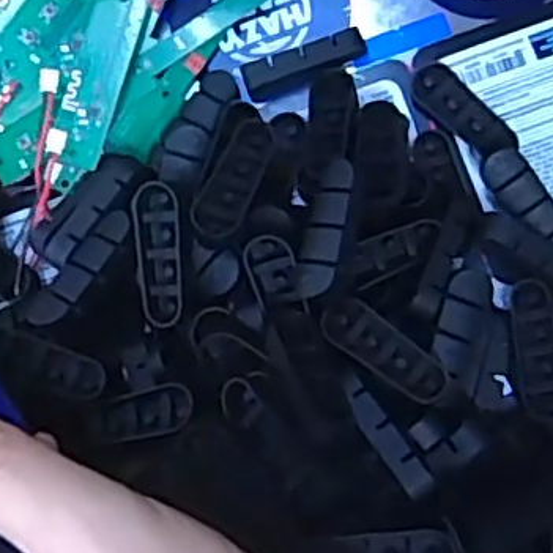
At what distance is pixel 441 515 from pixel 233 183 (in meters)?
0.129

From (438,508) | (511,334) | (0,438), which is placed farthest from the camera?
(511,334)

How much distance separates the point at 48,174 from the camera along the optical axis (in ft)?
1.150

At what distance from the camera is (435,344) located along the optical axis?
1.042 ft

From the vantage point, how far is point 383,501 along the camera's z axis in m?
0.296

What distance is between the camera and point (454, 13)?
13.87 inches

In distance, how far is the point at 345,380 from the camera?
30.5 cm

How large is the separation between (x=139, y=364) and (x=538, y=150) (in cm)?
16.9

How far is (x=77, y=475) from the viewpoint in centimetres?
22.1

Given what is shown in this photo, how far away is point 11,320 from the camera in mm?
332

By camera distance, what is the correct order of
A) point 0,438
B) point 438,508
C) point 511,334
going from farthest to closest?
point 511,334 > point 438,508 > point 0,438

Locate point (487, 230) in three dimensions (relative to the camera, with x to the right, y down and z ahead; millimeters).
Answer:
(74, -16, 322)

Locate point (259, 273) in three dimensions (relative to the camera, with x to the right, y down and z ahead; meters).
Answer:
(-0.006, -0.002, 0.325)

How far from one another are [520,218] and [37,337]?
0.177 meters

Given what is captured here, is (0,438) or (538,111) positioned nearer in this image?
(0,438)

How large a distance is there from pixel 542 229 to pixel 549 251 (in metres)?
0.012

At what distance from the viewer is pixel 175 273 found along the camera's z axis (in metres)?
0.320

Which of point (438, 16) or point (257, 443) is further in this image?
point (438, 16)

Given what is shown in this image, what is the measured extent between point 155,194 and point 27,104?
7.5 centimetres

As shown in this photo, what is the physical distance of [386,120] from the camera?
336 millimetres

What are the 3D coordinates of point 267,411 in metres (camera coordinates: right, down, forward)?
(-0.003, 0.042, 0.299)

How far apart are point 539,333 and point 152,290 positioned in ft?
0.448
